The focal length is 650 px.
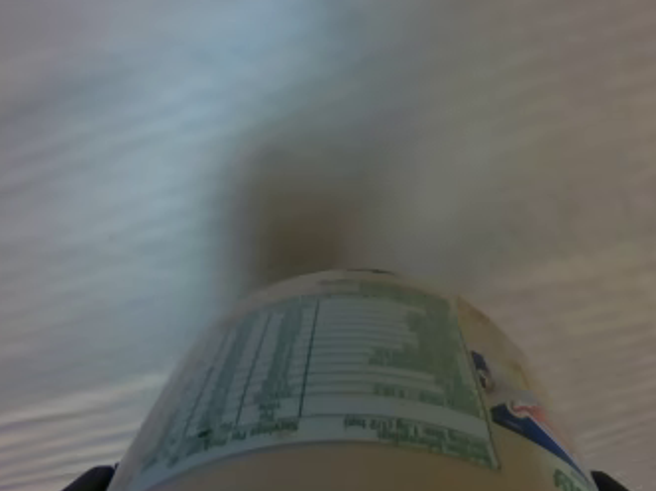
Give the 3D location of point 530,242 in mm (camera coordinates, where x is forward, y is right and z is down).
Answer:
(263, 84, -1)

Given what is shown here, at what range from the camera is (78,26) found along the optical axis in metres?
0.238

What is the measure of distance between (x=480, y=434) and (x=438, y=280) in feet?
0.644

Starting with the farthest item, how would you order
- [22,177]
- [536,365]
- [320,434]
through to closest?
[536,365], [22,177], [320,434]

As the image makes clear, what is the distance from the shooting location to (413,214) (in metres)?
0.258

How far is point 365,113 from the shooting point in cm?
25.0

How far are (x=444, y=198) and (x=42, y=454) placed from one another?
193 millimetres

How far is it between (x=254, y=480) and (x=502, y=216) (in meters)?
0.217

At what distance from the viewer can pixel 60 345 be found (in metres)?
0.256

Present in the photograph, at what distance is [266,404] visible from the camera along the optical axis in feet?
0.236

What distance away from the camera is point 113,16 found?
0.238 m

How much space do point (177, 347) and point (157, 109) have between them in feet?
0.304

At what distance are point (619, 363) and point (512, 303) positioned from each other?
0.058 meters

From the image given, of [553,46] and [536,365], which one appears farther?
[536,365]

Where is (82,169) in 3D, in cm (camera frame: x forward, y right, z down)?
(24.6, -9.2, -2.8)

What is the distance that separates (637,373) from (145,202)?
0.221 meters

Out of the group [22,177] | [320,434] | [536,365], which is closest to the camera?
[320,434]

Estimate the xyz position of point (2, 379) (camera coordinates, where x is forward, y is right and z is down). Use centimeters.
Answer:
(25.6, -12.8, 5.3)

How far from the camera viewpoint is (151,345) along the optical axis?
25.8 cm

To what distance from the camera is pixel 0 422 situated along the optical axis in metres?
0.259

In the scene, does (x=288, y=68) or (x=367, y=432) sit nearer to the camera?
(x=367, y=432)

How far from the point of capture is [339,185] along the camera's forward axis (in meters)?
0.254

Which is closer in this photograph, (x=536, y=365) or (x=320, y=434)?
(x=320, y=434)
